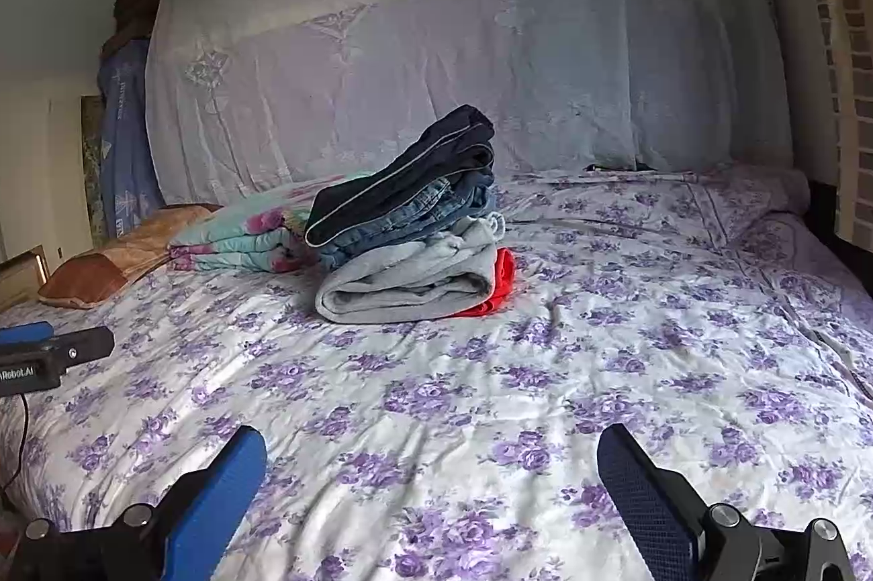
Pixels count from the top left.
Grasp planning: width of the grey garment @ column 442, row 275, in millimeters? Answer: 95
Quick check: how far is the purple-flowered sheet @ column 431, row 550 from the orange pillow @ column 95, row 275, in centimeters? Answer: 92.5
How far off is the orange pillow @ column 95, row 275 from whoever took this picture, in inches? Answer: 27.5
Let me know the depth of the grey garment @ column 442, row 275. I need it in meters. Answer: 0.484
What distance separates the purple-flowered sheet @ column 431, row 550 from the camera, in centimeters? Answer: 21.3
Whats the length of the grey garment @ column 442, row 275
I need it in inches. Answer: 9.2
